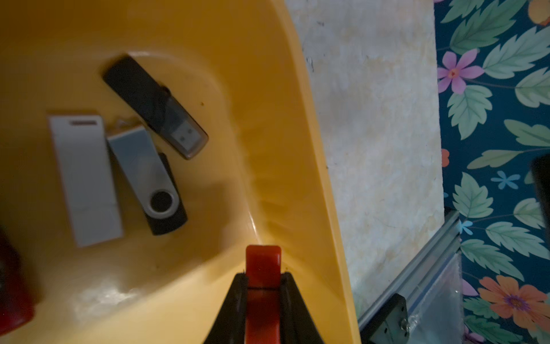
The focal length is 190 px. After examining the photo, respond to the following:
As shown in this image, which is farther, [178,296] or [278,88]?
[178,296]

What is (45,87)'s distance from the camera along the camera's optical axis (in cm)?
8.6

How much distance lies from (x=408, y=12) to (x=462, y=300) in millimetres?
506

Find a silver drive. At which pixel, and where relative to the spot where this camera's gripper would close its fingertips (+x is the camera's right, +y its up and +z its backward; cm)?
(142, 166), offset (-6.3, 5.3, -0.2)

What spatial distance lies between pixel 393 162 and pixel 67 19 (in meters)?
0.291

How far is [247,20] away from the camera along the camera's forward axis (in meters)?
0.077

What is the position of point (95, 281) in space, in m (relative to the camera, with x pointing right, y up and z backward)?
(-0.090, -0.053, -0.100)

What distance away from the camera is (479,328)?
1.282 feet

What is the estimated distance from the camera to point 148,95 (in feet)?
0.323

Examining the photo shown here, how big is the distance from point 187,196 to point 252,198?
4.2 centimetres

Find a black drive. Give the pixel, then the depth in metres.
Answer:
(139,89), 0.097 metres

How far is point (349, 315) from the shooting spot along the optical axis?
0.098m

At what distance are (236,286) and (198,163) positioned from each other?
7.0 centimetres

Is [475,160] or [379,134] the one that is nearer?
[379,134]

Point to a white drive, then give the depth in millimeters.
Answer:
[84,178], 88 millimeters

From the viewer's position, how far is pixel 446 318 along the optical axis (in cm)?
35.0

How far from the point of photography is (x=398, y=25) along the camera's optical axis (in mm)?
229

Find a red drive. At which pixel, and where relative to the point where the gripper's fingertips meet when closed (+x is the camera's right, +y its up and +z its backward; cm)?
(263, 261), offset (-0.2, 1.3, 0.9)

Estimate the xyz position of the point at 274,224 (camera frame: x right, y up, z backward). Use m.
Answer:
(0.005, -0.033, -0.131)

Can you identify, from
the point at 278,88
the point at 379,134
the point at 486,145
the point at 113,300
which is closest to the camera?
the point at 278,88

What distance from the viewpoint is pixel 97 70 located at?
0.308 feet
